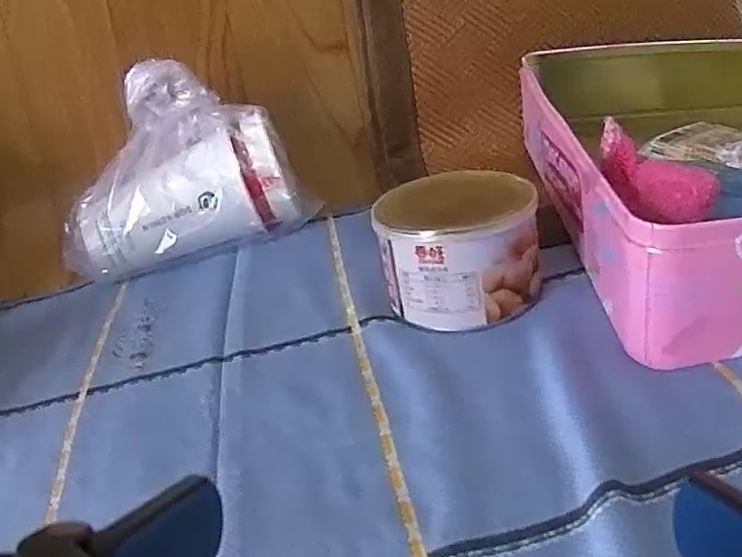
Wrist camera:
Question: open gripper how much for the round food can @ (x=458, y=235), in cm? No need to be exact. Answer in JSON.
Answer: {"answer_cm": 8}

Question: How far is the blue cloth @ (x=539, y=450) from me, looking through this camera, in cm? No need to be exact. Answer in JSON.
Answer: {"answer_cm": 27}

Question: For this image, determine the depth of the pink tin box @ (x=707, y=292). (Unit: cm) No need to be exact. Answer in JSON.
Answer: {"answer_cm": 28}

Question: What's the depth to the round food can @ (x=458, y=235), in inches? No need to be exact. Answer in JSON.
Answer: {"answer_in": 13}

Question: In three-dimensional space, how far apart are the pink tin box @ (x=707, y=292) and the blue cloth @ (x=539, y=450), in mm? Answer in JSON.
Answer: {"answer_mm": 94}

